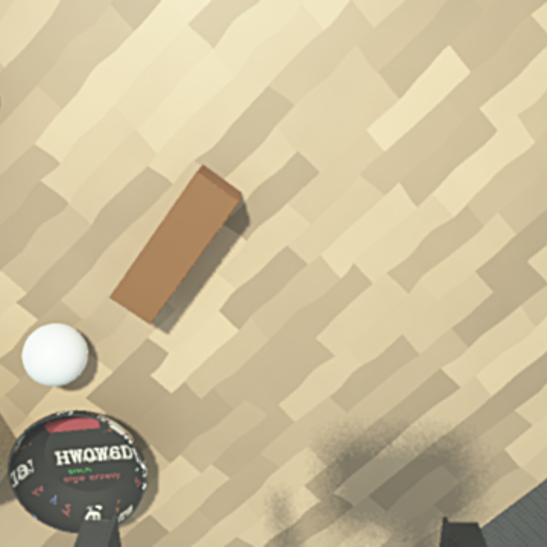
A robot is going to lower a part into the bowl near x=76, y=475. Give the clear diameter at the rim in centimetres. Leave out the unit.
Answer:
8.9
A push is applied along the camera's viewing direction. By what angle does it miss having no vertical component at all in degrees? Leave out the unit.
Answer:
74
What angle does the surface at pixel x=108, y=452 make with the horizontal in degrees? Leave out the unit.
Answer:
0
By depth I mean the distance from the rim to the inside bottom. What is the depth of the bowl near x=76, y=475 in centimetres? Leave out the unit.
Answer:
2.4
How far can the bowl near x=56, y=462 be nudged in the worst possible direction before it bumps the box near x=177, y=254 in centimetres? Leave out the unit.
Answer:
7.7
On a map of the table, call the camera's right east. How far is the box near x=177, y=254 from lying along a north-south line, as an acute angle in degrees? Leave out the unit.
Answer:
39
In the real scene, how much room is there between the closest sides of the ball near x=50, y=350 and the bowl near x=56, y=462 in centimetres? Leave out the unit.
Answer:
1.8
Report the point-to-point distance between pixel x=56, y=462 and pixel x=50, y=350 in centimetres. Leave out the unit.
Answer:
10.4
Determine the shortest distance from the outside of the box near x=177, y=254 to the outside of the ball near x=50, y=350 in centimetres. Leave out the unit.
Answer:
4.1
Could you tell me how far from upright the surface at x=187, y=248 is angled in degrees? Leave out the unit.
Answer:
90
